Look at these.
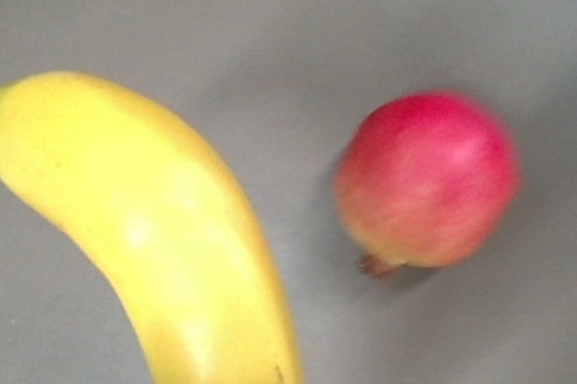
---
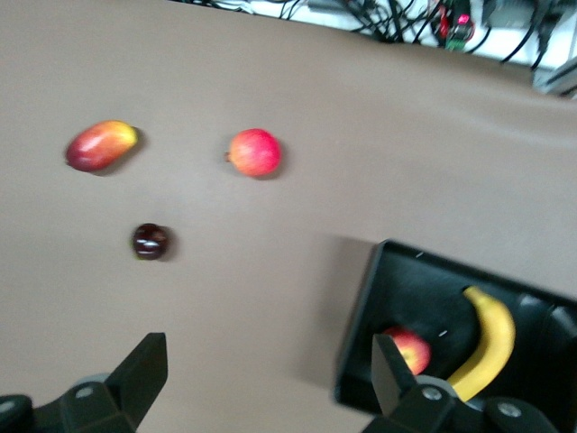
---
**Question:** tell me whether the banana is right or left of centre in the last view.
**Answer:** Right.

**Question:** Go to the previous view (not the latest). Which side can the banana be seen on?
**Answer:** Left.

